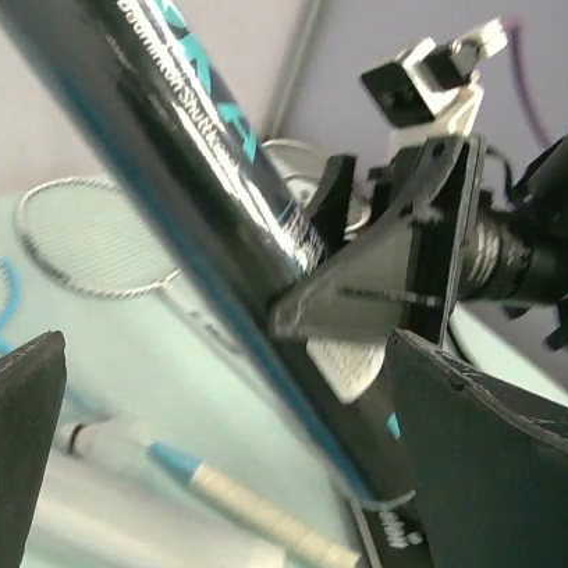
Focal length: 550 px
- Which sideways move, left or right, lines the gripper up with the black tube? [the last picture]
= left
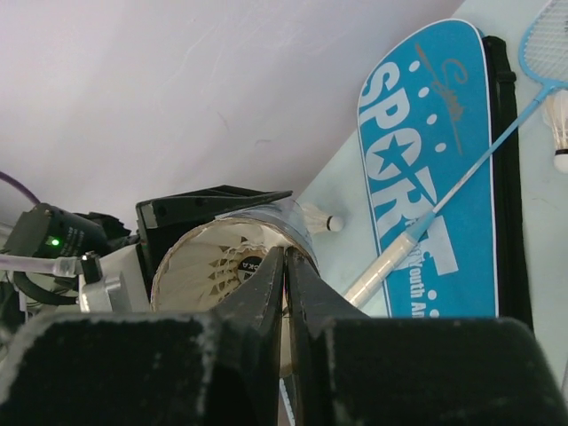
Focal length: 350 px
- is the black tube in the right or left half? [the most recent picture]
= left
